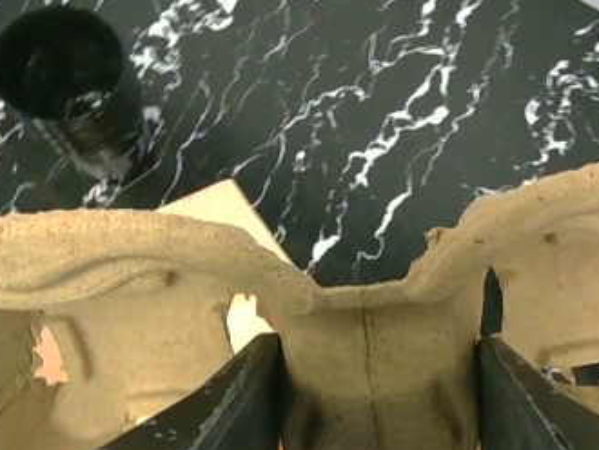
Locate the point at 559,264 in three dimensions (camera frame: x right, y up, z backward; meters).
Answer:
(0.056, -0.008, -0.147)

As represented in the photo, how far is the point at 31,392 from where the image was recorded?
0.169m

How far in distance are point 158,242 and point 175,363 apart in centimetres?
6.4

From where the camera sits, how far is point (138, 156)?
61.2 cm

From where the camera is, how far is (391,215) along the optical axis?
2.026 ft

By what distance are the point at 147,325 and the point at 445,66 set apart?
55.2cm

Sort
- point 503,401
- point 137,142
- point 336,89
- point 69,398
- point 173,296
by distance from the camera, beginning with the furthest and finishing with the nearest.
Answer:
point 336,89
point 137,142
point 69,398
point 173,296
point 503,401

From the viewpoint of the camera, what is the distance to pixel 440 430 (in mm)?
126

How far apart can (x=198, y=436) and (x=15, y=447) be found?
0.313 feet

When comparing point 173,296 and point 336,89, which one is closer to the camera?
point 173,296

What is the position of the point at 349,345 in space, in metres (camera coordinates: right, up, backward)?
(0.009, -0.021, -0.122)

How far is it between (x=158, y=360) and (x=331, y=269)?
0.439m

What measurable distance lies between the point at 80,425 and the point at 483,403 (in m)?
0.103

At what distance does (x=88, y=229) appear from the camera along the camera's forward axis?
112 mm

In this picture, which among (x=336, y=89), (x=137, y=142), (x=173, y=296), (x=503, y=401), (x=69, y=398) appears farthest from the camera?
(x=336, y=89)

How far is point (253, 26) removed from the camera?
2.196ft

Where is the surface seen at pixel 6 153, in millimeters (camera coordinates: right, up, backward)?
(-245, 60, -634)

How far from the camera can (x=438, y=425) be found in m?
0.126

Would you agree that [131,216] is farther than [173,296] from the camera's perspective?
No

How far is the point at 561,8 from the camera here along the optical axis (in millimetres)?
677

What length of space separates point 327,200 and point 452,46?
19.5cm

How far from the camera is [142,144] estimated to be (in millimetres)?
599

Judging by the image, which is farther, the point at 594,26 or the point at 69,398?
the point at 594,26
